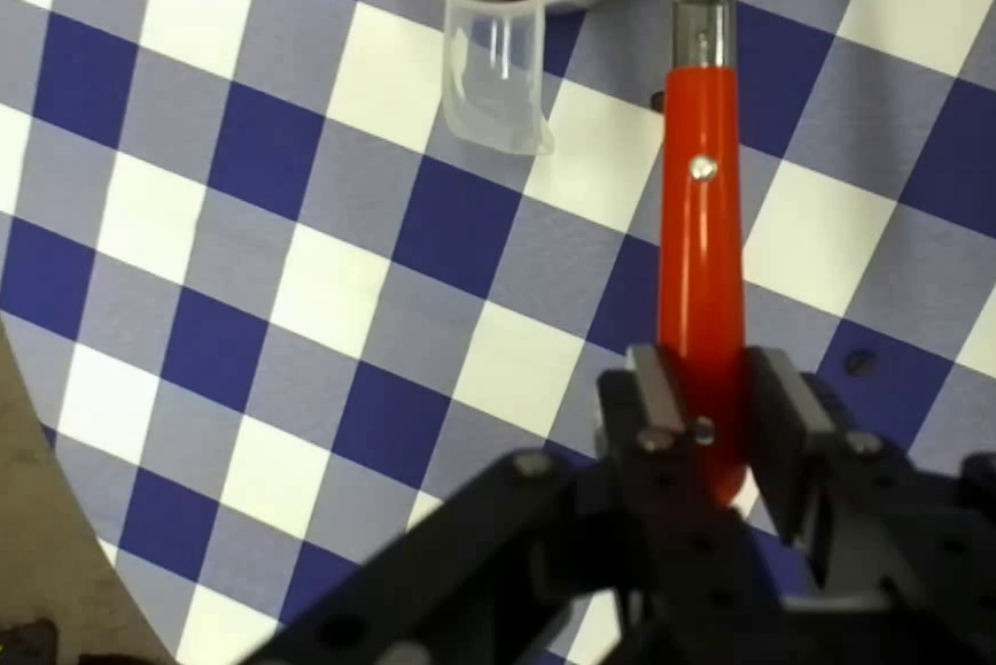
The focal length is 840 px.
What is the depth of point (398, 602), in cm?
9.2
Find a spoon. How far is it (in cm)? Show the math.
Position in the image: (701, 230)
Opposite edges: (661, 202), (739, 200)
Size in the image = sqrt((739 - 661)^2 + (202 - 200)^2) = 78 px
Actual size: about 1.6 cm
Depth = focal length * actual size / size in the image = 840 * 1.6 / 78 = 17.2 cm
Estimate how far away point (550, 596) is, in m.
0.120
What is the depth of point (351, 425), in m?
0.347
